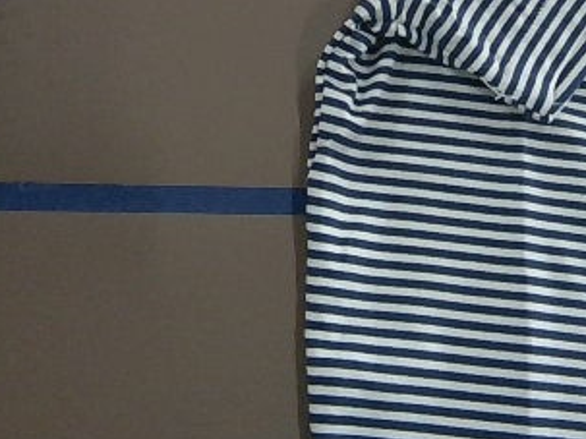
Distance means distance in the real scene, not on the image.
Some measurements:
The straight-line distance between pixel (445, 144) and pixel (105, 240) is 13 centimeters.
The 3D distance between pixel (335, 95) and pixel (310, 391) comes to 11 centimeters.
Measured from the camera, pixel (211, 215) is 33 centimeters away.
